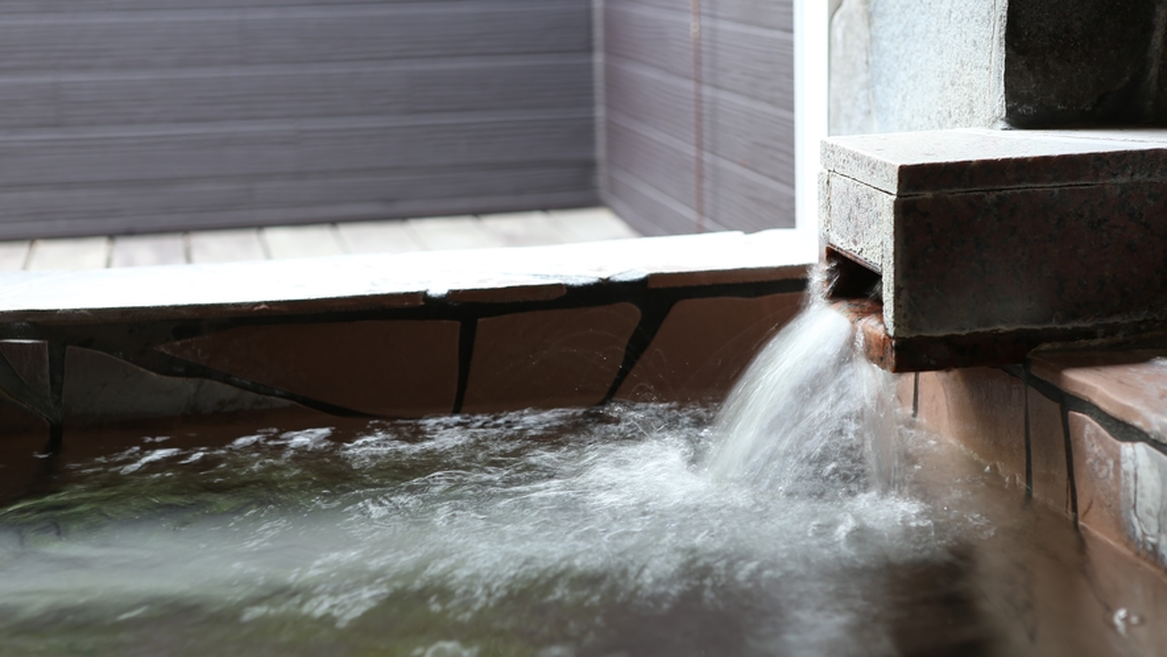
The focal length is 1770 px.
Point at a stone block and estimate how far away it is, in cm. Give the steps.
Pixel: (342, 363)
Edge pixels: (160, 347), (455, 371)
Size in pixels = √((455 - 160)² + (371 - 347)²) = 296 px
Real size ≈ 39.4 cm
Distance from the camera = focal length × real size / size in pixels = 1770 × 39.4 / 296 = 235.6 cm
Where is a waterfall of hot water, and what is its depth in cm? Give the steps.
Pixel: (811, 413)
Edge pixels: (757, 484), (860, 334)
Size in pixels = √((860 - 757)² + (484 - 334)²) = 182 px
Real size ≈ 22.2 cm
Distance from the camera = focal length × real size / size in pixels = 1770 × 22.2 / 182 = 215.9 cm
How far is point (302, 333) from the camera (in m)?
2.327
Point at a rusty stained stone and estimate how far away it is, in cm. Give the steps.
Pixel: (1097, 479)
Edge pixels: (1080, 413), (1113, 542)
Size in pixels = √((1113 - 1080)² + (542 - 413)²) = 133 px
Real size ≈ 14.1 cm
Distance from the camera = focal length × real size / size in pixels = 1770 × 14.1 / 133 = 187.6 cm
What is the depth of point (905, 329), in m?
1.959
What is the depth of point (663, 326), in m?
2.396
